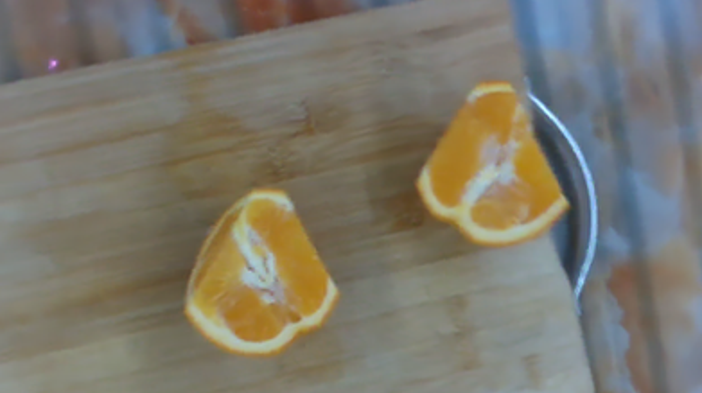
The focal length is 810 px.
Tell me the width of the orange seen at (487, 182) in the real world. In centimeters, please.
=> Around 6.2 centimeters
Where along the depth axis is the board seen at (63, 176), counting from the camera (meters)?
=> Around 0.419 meters
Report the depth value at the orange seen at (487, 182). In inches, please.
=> Around 15.8 inches
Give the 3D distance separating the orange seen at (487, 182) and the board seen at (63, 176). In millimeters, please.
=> Around 216 millimeters
